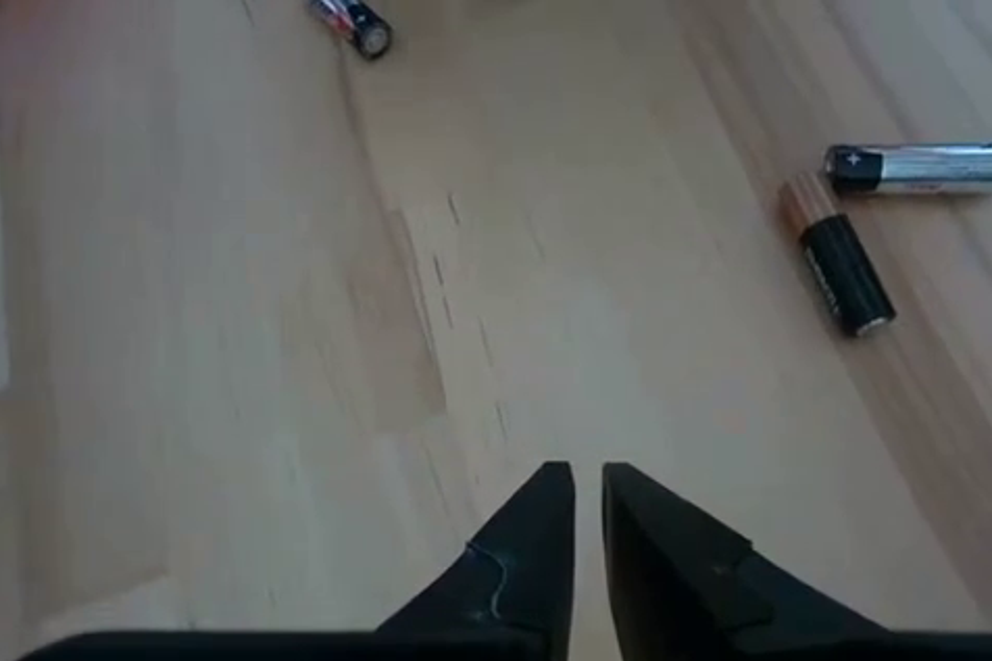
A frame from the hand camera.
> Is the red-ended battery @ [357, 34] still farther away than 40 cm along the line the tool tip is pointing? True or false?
false
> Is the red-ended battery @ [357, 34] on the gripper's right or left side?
left
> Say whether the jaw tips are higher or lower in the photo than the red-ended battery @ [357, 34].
lower
